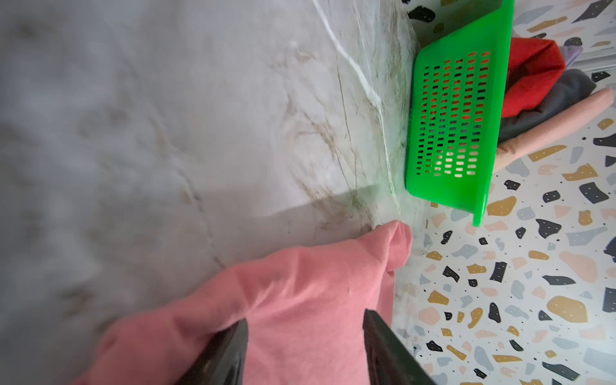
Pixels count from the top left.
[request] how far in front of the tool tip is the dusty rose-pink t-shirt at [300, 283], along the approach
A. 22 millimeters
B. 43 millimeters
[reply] A. 22 millimeters
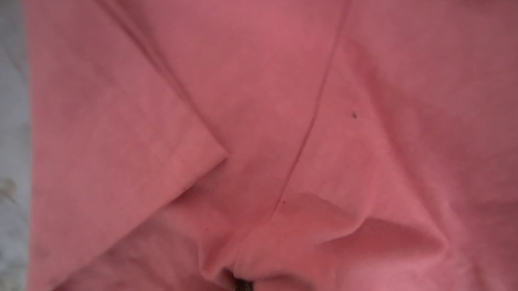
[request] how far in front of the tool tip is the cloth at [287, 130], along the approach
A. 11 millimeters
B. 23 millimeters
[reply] B. 23 millimeters
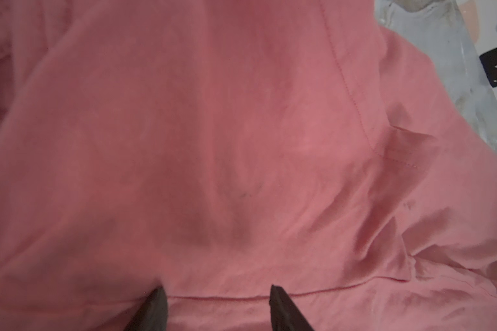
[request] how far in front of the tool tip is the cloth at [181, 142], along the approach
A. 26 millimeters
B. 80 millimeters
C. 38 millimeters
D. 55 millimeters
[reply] A. 26 millimeters
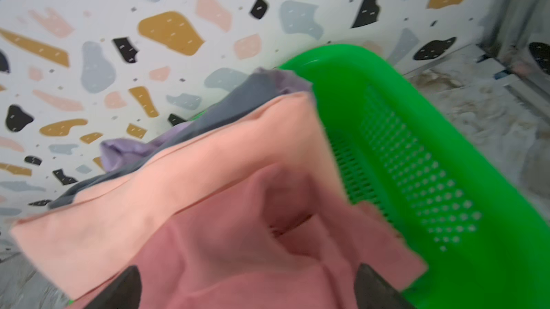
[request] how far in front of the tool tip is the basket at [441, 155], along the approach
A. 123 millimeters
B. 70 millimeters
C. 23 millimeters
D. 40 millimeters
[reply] B. 70 millimeters
